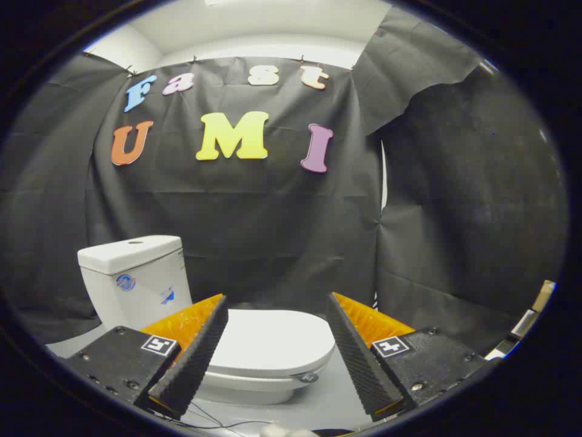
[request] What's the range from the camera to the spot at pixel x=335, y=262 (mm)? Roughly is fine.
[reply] 1119 millimetres.
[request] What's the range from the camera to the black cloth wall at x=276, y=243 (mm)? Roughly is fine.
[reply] 1107 millimetres.
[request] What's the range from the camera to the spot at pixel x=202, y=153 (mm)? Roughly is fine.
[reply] 955 millimetres.
